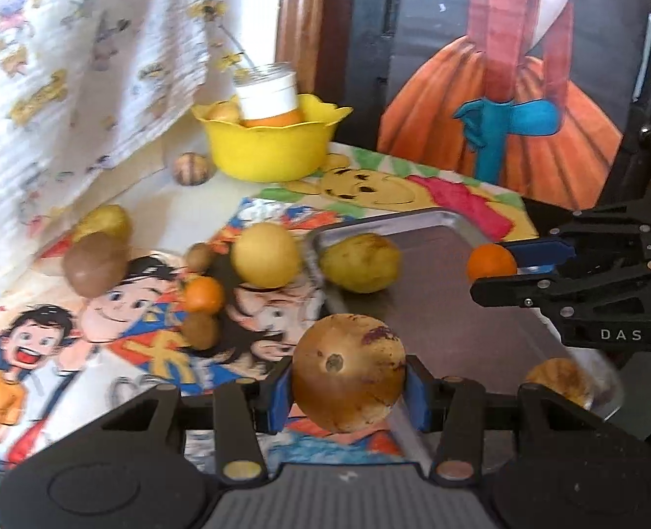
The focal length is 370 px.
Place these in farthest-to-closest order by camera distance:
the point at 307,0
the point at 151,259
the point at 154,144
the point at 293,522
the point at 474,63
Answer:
the point at 474,63 → the point at 307,0 → the point at 154,144 → the point at 151,259 → the point at 293,522

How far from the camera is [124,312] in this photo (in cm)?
28.0

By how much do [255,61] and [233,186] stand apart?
268mm

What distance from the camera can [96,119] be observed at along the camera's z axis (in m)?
0.31

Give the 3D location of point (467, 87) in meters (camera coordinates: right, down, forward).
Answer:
(0.310, -0.399, 0.697)

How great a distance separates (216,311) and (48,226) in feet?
0.68

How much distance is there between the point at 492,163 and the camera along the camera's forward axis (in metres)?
0.78

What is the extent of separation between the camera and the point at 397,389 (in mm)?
128

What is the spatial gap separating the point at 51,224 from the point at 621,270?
0.45 meters

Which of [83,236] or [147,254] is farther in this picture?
[147,254]

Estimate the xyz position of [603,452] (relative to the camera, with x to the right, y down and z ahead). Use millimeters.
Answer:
(56, 38, 50)

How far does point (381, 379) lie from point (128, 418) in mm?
86

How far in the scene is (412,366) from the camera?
127 millimetres

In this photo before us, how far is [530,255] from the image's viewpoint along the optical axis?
0.21 m

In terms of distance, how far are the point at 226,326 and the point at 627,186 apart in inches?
39.12

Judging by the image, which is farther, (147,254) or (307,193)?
(307,193)

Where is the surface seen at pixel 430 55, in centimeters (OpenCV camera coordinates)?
(22.1, -46.2, 67.7)

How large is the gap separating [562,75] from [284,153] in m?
0.67

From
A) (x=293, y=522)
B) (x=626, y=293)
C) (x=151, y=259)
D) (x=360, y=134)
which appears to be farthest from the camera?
(x=360, y=134)

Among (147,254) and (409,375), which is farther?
(147,254)

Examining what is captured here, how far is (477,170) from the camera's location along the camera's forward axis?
2.627 feet

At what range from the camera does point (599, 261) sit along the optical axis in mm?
185

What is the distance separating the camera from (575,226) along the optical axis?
7.59 inches
